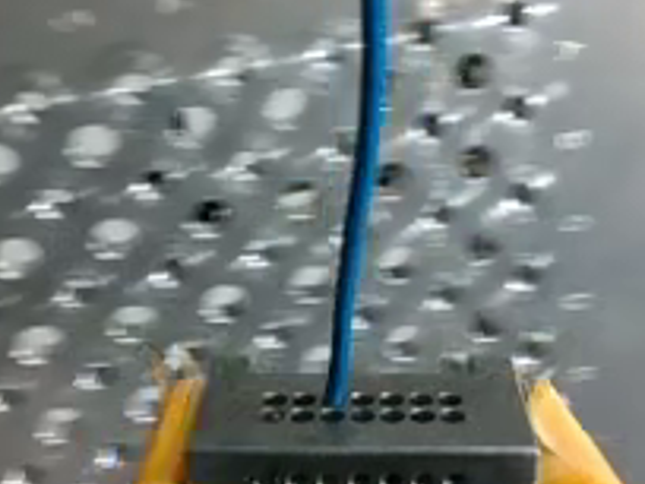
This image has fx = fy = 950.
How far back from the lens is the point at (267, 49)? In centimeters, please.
approx. 19.5 cm

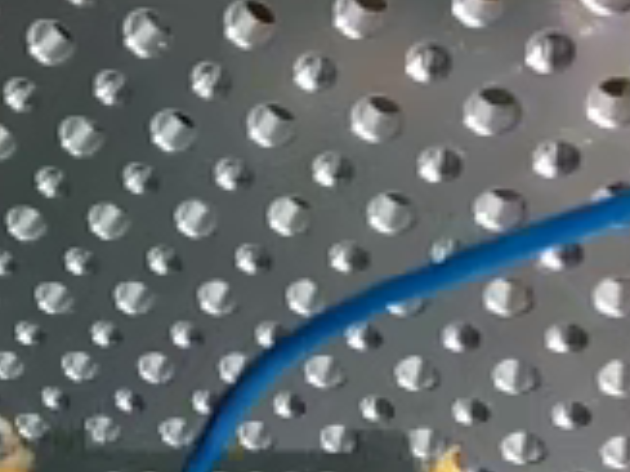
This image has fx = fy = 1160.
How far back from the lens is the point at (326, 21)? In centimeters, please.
approx. 20.6 cm

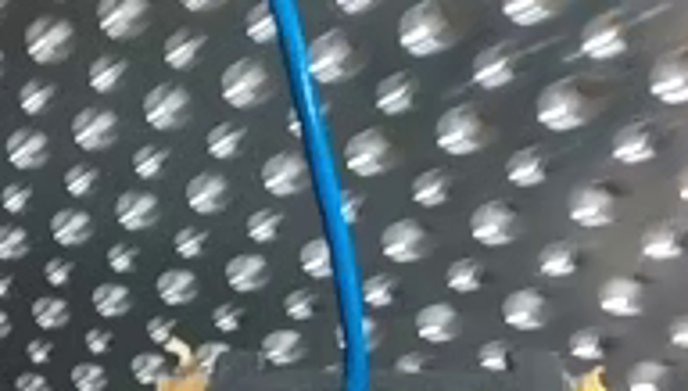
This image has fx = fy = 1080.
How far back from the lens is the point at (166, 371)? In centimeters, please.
approx. 26.1 cm

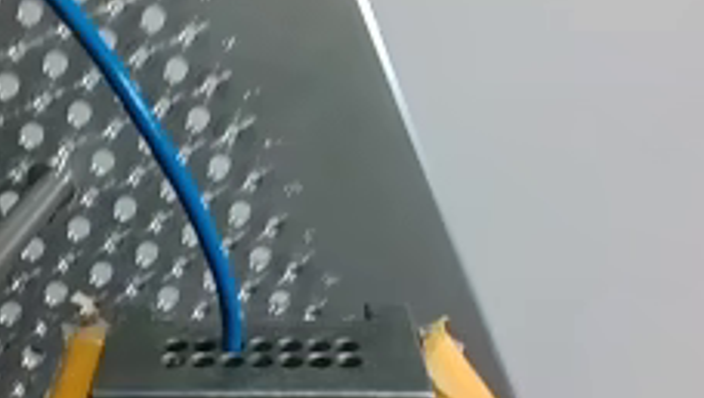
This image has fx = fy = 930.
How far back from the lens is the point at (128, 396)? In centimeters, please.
approx. 10.7 cm

